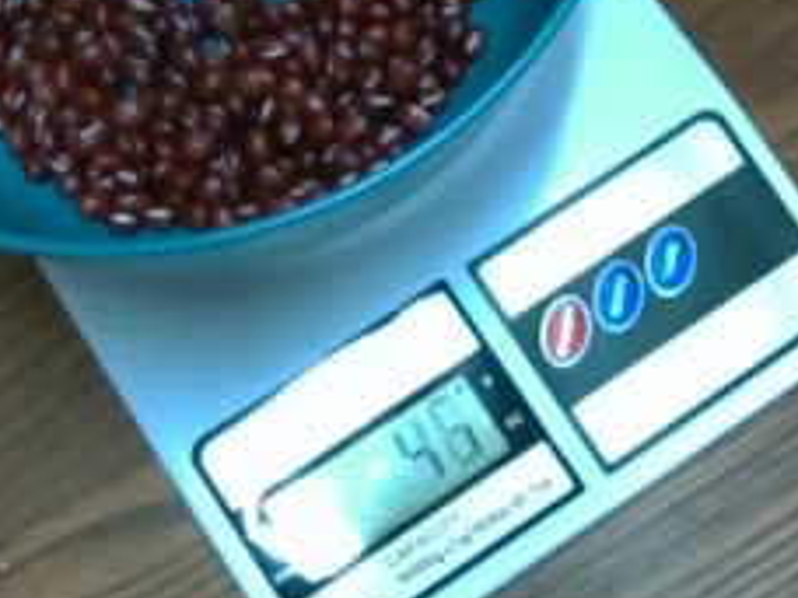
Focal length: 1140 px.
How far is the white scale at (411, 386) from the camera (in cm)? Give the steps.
True size ≈ 15.1 cm
Opposite edges: (181, 486), (753, 128)
Size in the image = √((753 − 181)² + (486 − 128)²) = 675 px
Depth = focal length × true size ÷ size in the image = 1140 × 15.1 ÷ 675 = 25.5 cm
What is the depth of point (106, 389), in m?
0.27
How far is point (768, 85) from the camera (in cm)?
28.2
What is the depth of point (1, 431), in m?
0.27
